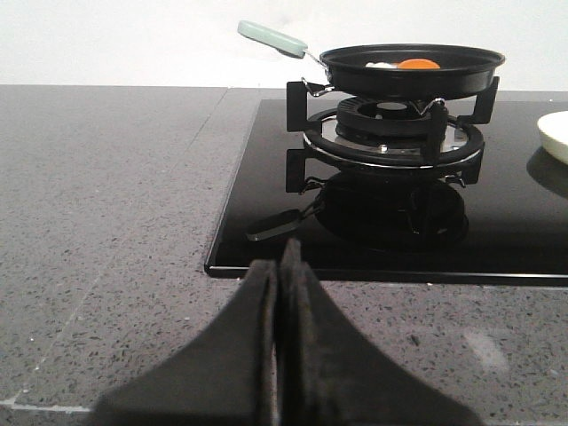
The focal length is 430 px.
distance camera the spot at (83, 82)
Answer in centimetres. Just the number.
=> 70.8
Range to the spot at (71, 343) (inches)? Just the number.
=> 8.1
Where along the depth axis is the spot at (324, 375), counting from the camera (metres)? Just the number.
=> 0.065
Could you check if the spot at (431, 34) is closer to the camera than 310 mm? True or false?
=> False.
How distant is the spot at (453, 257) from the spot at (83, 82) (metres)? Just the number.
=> 0.653
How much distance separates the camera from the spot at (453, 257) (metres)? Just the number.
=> 0.265
